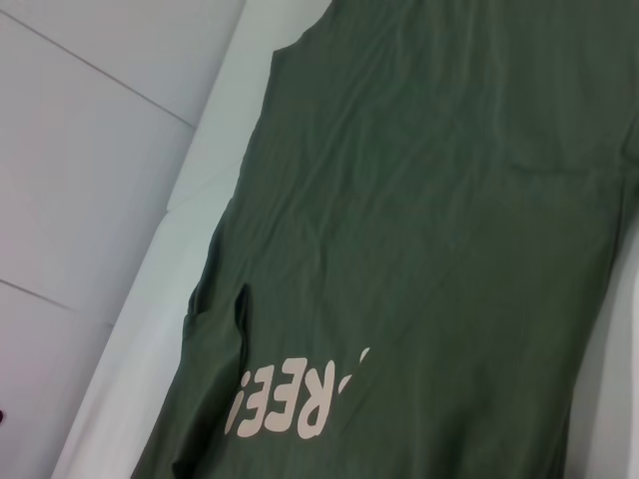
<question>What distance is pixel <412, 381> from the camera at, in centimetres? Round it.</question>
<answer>32cm from the camera.</answer>
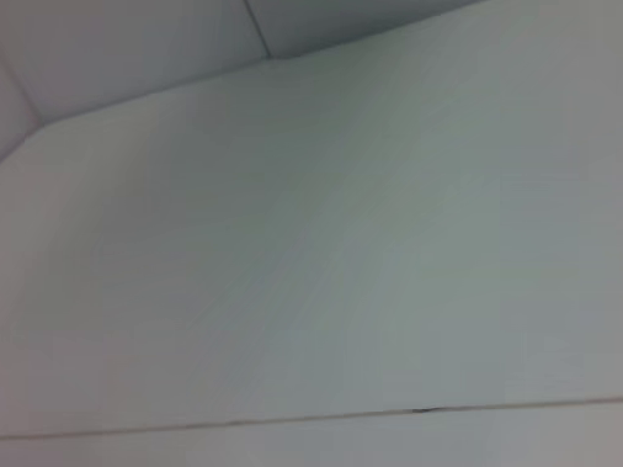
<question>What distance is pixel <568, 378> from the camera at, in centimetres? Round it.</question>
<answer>35cm from the camera.</answer>
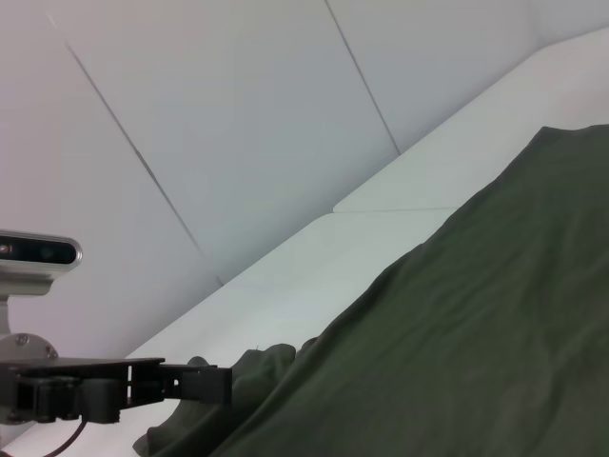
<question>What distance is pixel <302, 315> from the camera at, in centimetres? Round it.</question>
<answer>61cm from the camera.</answer>
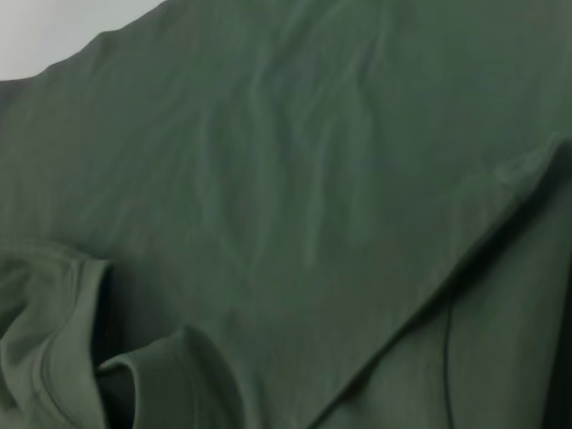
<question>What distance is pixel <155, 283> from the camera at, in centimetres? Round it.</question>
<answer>39cm from the camera.</answer>
